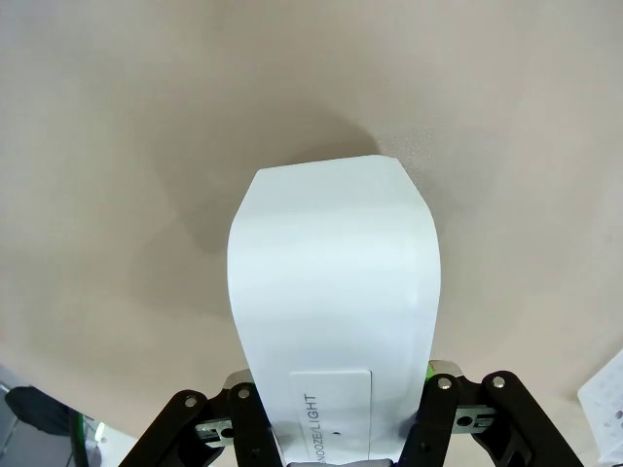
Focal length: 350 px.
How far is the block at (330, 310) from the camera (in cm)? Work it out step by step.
Real size: about 4.6 cm
Opposite edges: (234, 318), (438, 303)
Size in the image = sqrt((438 - 234)^2 + (318 - 303)^2) = 205 px
Depth = focal length * real size / size in the image = 350 * 4.6 / 205 = 7.9 cm
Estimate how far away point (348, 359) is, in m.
0.08
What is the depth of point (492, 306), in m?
0.17
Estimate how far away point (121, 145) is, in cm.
12.5
